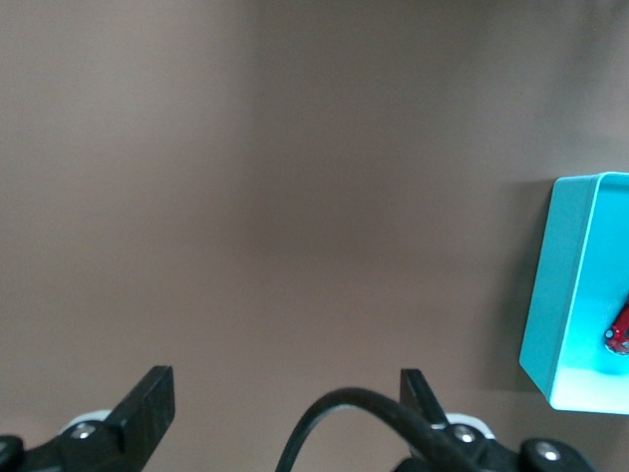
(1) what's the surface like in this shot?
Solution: plain brownish-grey, slightly shiny surface
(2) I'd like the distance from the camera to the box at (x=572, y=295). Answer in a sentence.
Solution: In camera coordinates, the box at (x=572, y=295) has a depth of 445 mm.
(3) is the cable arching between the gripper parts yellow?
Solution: No, that cable is black.
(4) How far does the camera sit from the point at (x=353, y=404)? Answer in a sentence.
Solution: The image puts the point at (x=353, y=404) at a depth of 134 mm.
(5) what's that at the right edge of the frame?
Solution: a light blue open bin
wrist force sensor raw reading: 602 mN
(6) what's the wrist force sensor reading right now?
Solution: The wrist force sensor reads 602 mN.
